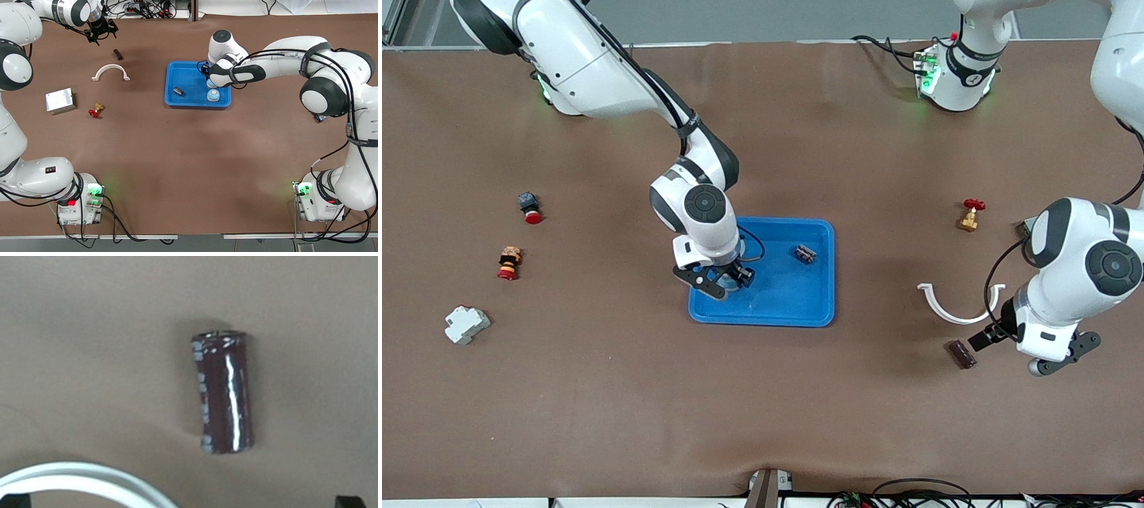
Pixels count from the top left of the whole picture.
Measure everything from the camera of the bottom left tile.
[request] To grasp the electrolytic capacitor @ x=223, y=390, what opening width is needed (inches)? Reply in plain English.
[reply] To grasp the electrolytic capacitor @ x=223, y=390, the gripper must open about 1.0 inches.
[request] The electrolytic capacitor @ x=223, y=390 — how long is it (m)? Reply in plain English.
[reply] From one end to the other, the electrolytic capacitor @ x=223, y=390 is roughly 0.064 metres.
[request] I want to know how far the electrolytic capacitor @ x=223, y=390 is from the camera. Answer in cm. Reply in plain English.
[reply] The electrolytic capacitor @ x=223, y=390 lies at roughly 26.4 centimetres from the camera.
